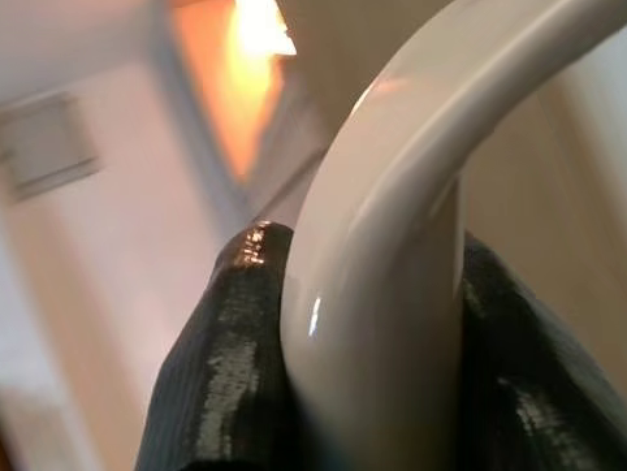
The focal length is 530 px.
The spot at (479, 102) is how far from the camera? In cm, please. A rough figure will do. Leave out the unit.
9
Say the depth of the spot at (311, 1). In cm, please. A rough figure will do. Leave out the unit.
85
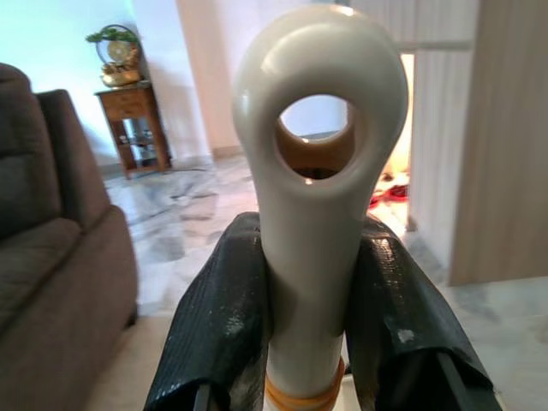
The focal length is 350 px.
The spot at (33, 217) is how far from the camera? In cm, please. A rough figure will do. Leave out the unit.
85
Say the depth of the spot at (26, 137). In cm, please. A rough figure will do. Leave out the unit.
84
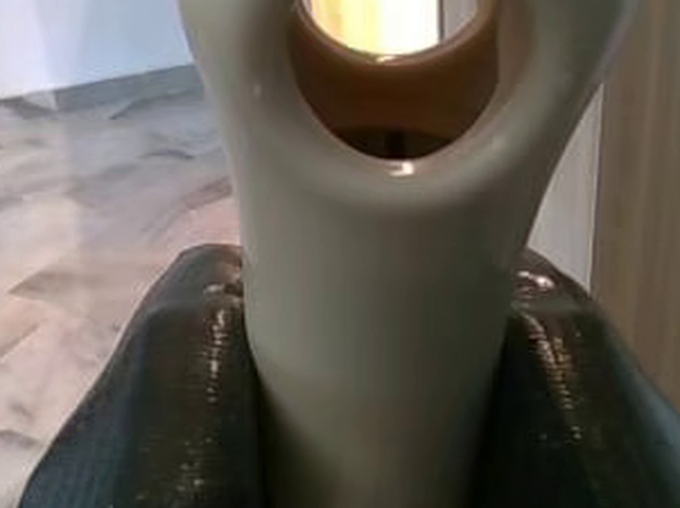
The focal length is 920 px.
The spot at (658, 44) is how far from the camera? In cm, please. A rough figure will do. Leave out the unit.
88
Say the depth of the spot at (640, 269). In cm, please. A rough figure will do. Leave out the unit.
100
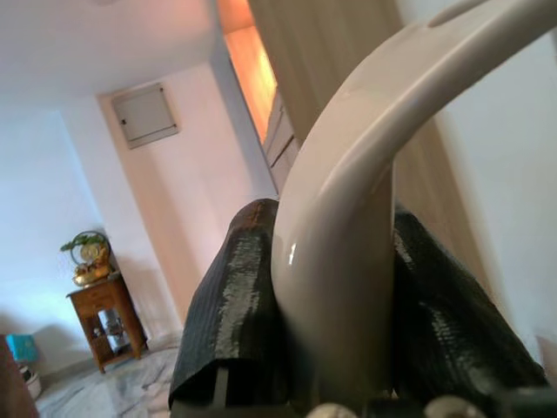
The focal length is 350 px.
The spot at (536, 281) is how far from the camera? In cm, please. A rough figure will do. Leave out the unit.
90
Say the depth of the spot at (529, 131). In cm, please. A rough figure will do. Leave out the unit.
82
